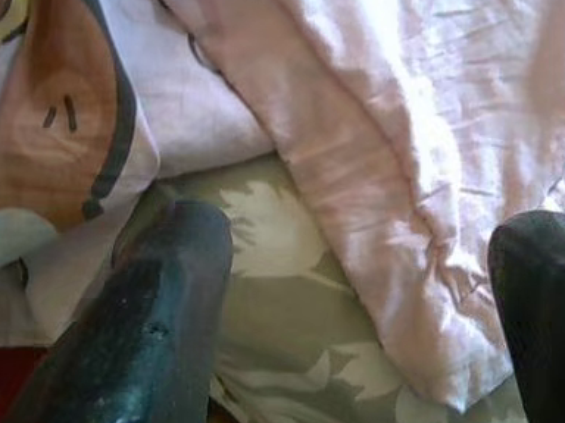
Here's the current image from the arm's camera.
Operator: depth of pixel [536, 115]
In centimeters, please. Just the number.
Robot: 32.8
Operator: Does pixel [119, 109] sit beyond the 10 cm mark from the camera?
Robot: yes
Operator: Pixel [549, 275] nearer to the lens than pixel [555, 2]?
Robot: yes
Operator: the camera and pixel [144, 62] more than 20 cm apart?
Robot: yes
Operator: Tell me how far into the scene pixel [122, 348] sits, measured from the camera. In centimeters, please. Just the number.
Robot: 6.1
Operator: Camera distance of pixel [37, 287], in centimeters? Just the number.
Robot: 34.1
